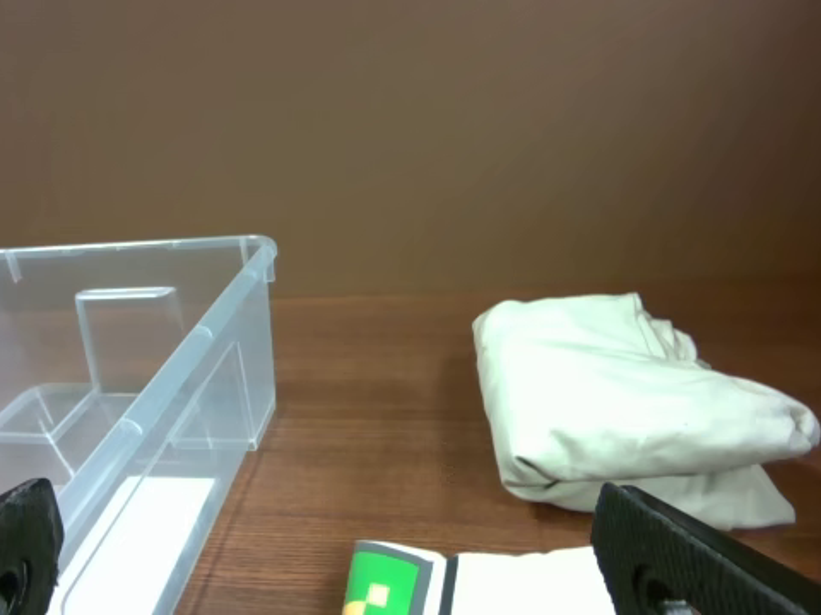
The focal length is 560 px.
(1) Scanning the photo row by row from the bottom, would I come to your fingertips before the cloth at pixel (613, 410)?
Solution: Yes.
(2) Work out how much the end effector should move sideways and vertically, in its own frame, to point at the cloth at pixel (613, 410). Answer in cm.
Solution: In the tool frame, pointing the fingers straight at the cloth at pixel (613, 410) calls for a shift of 15.0 cm to the right and 10.9 cm down.
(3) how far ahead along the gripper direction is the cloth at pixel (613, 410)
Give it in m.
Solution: 0.183 m.
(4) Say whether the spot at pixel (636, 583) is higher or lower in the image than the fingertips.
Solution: In the image, the spot at pixel (636, 583) appears lower than the fingertips.
